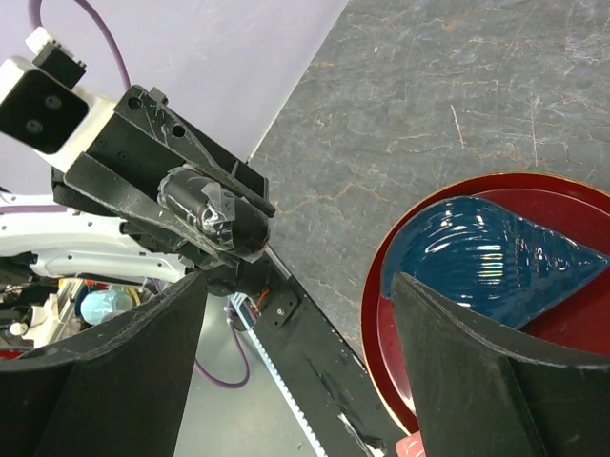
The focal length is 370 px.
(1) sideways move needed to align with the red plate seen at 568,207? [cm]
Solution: Right: 26.5 cm.
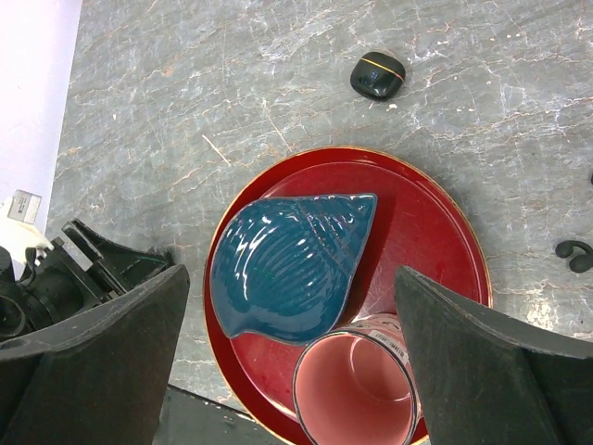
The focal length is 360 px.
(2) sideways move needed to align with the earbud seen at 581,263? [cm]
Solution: Right: 22.6 cm.
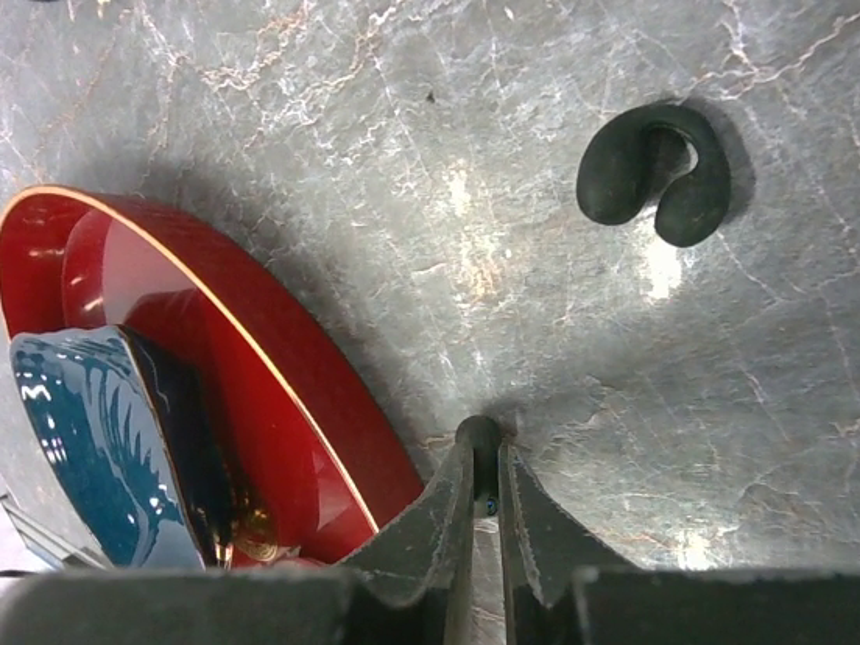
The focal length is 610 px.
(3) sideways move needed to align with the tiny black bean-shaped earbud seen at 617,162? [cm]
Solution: Right: 2.3 cm.
